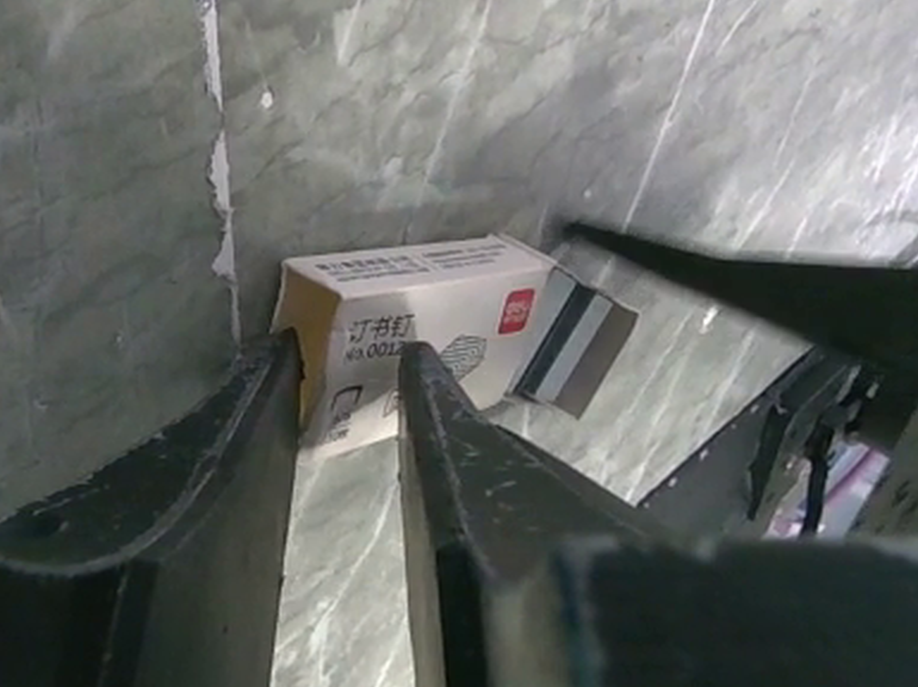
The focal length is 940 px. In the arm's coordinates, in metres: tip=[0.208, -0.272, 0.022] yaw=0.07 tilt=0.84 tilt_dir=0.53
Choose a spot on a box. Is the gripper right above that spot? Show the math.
Box: pixel (475, 299)
Spot straight below the gripper: (348, 357)
Gap right in the picture ≈ 0.025 m
Gap up in the picture ≈ 0.001 m
Picture right, in the arm's axes = (cos(yaw), sin(yaw)) = (cos(0.07), sin(0.07)) = (0.998, 0.070)
Picture up, in the arm's axes = (-sin(yaw), cos(yaw)) = (-0.070, 0.998)
Move = gap right * picture right + gap up * picture up = 0.025 * (0.998, 0.070) + 0.001 * (-0.070, 0.998) = (0.025, 0.003) m
Target = tip + move = (0.208, -0.272) + (0.025, 0.003) = (0.233, -0.269) m
Distance to move = sqrt(0.025^2 + 0.003^2) = 0.025 m
Lined up (within 0.02 m)? 0.025 >= 0.02, so no
